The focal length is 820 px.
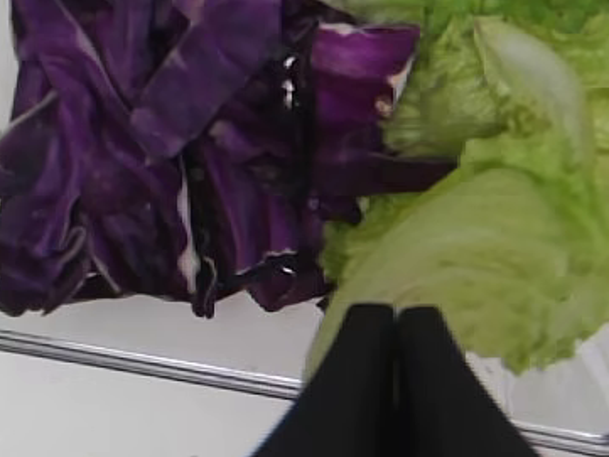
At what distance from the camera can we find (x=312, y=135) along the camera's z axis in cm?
22.0

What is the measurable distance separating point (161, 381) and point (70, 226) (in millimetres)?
65

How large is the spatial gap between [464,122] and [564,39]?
0.107ft

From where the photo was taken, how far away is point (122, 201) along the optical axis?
0.775 ft

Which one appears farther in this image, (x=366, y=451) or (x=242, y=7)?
(x=242, y=7)

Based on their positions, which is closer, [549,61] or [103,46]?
[549,61]

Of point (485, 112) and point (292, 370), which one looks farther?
point (292, 370)

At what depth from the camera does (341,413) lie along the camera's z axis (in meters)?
0.089

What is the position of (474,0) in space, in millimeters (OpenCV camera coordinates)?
(42, -56, 197)

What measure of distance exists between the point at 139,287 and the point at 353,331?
5.71 inches

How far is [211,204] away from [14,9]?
0.244 feet

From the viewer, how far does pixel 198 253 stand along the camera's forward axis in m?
0.231

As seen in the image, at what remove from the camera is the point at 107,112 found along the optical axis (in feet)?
0.731

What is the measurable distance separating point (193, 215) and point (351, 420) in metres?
0.148

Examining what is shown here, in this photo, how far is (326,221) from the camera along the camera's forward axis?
234 mm

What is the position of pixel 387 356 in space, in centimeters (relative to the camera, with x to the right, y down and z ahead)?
(1.0, 1.6, 10.2)

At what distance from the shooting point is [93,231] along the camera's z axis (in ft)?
0.785

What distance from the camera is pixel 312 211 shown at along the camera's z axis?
233 millimetres

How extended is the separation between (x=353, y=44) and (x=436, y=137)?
1.33 inches

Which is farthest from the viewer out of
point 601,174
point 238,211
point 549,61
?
point 238,211

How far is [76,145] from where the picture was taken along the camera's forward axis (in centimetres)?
23.0

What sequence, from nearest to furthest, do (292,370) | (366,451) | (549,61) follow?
1. (366,451)
2. (549,61)
3. (292,370)

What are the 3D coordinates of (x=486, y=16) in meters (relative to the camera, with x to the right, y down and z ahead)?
(0.045, -0.052, 0.196)
